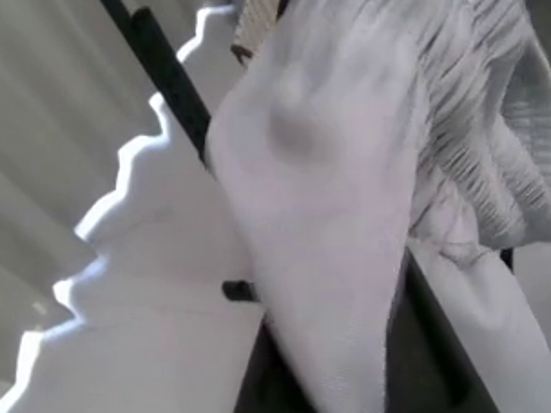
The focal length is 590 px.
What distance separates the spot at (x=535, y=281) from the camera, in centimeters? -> 113.2cm
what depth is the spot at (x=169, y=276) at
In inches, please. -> 56.2in
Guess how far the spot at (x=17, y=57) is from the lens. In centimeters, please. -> 132.6cm
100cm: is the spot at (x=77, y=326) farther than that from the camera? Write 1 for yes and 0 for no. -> 1
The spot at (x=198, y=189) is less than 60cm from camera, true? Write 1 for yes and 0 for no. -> 0
